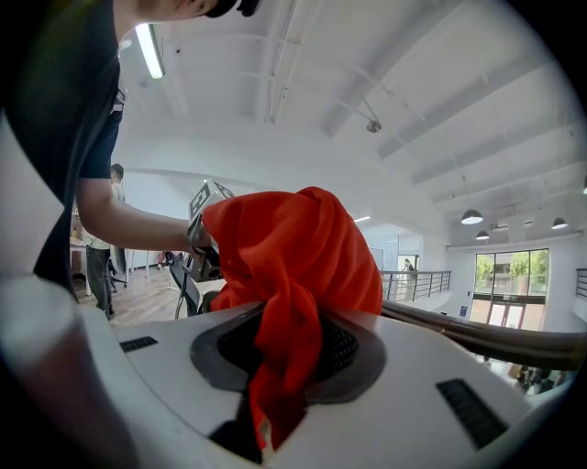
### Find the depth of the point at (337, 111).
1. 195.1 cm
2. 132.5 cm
1

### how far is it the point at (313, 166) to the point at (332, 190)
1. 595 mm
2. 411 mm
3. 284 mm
1

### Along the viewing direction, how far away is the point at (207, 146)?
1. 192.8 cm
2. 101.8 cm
1

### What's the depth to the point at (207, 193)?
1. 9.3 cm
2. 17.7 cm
2

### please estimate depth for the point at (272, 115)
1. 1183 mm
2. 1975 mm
2

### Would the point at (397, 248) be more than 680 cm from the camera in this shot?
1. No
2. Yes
1

